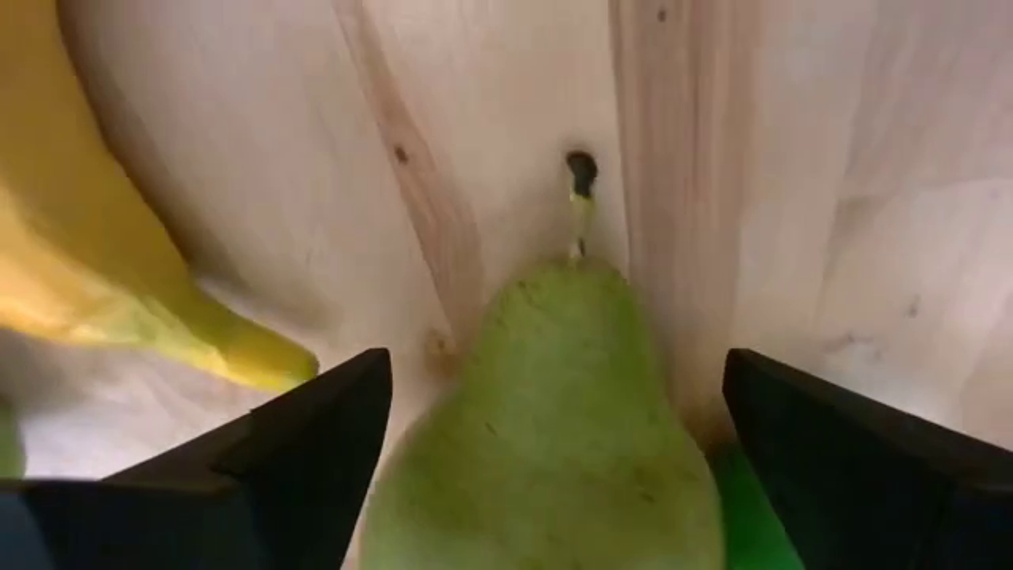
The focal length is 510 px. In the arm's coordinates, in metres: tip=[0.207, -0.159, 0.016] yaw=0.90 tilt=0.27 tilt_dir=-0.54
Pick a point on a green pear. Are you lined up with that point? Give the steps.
Green pear: at (546, 475)
Spot straight below the gripper: (558, 379)
Error right in the image ≈ -0.004 m
Error up in the image ≈ 0.000 m
Image right, in the arm's axes = (cos(yaw), sin(yaw)) = (cos(0.90), sin(0.90)) = (0.622, 0.783)
Image up, in the arm's axes = (-sin(yaw), cos(yaw)) = (-0.783, 0.622)
Move = error right × image right + error up × image up = -0.004 × (0.622, 0.783) + 0.000 × (-0.783, 0.622) = (-0.002, -0.003) m
Goal = tip + move = (0.207, -0.159) + (-0.002, -0.003) = (0.205, -0.162) m
Length of the move = √((-0.002)² + (-0.003)²) = 0.004 m
Lined up (within 0.02 m)? 0.004 < 0.02, so yes
